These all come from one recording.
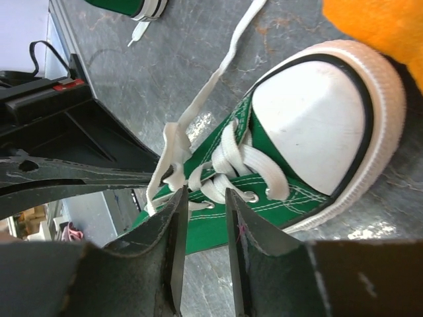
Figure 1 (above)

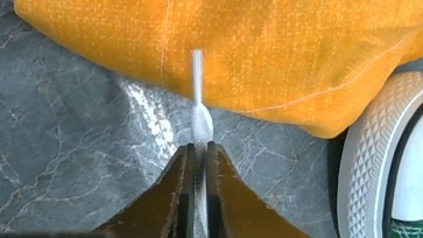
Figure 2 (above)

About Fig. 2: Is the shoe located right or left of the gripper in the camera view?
right
